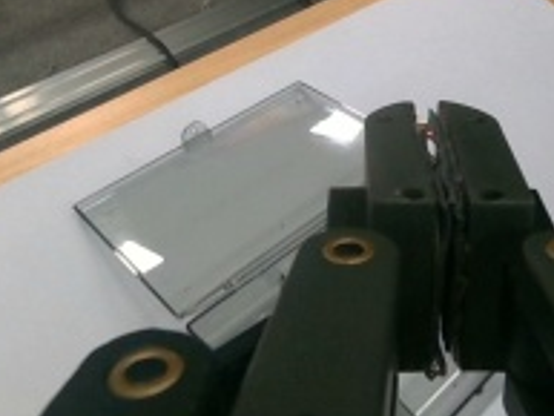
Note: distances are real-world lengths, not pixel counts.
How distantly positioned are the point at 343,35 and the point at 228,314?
0.28 m

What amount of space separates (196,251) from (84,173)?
0.10 meters

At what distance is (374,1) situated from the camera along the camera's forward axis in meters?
0.55

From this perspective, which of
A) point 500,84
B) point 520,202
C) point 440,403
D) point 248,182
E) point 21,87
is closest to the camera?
point 520,202

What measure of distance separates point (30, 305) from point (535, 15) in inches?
18.59

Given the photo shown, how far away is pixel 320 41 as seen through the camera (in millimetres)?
515

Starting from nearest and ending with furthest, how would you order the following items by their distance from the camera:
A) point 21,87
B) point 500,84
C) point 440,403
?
point 440,403 → point 500,84 → point 21,87

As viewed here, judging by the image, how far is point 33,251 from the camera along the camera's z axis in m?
0.40

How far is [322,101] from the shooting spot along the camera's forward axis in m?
0.47

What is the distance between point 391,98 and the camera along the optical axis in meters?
0.48

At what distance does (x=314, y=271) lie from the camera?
0.07m

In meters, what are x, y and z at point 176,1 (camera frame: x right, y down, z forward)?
(-0.231, -0.491, 1.510)

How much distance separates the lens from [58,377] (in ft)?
1.17

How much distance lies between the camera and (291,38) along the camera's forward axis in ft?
1.76

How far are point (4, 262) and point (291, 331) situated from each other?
36.4 centimetres

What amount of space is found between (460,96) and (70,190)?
294 millimetres

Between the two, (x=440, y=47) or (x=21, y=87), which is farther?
(x=21, y=87)

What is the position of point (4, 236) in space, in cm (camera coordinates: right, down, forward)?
(-15.8, 1.6, 40.3)

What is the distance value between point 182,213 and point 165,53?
1.07 metres

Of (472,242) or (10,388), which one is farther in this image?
(10,388)

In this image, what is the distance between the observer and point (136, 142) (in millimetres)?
450

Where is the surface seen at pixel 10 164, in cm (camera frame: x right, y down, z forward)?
(-17.0, -2.9, 43.9)

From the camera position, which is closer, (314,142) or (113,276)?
(113,276)
